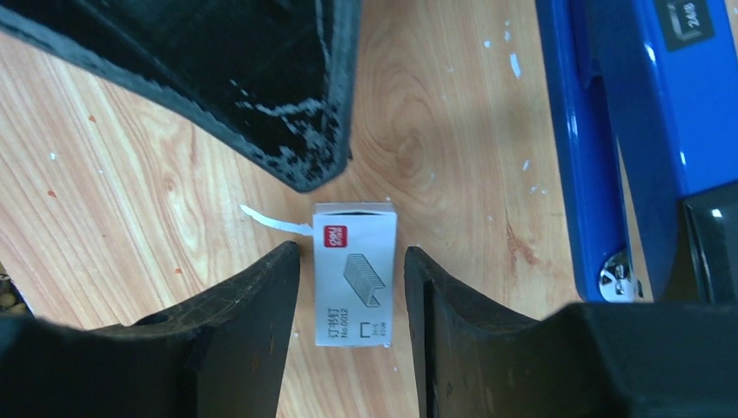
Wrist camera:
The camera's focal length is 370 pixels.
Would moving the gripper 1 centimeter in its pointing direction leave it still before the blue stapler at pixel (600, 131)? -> yes
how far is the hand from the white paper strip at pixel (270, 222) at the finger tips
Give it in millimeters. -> 34
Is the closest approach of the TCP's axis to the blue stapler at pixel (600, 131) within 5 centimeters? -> no
